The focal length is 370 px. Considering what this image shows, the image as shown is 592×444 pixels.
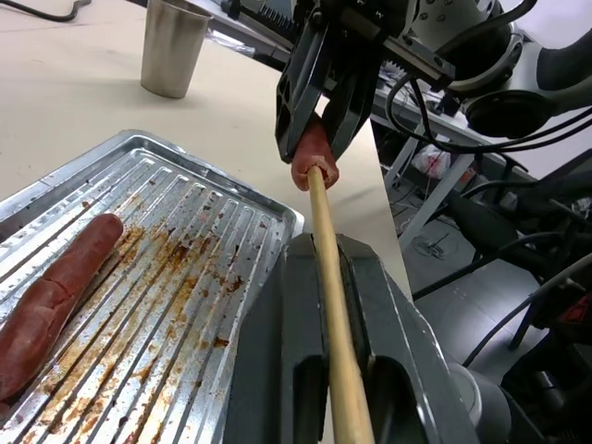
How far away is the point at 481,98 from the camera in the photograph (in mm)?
307

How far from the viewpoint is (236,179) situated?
0.954ft

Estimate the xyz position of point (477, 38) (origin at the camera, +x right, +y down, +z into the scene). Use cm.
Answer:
(13.4, -13.6, 26.1)

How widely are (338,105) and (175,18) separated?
0.275 m

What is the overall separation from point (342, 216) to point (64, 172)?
230mm

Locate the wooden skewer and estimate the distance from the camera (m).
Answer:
[326, 259], 0.077 m

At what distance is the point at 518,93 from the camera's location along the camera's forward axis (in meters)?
0.291

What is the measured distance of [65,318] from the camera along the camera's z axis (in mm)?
146

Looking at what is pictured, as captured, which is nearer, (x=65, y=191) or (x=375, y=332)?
(x=375, y=332)

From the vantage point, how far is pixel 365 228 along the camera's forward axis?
1.133 feet

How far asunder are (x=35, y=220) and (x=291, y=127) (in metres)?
0.143

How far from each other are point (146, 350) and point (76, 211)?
96 mm

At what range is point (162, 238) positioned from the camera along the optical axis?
21.6cm

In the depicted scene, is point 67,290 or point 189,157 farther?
point 189,157

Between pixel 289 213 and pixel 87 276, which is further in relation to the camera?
pixel 289 213

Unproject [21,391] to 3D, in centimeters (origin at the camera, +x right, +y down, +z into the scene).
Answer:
(-9.8, 6.0, 12.9)

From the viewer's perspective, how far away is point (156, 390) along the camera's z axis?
0.148 m

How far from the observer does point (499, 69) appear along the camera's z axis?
0.280 meters
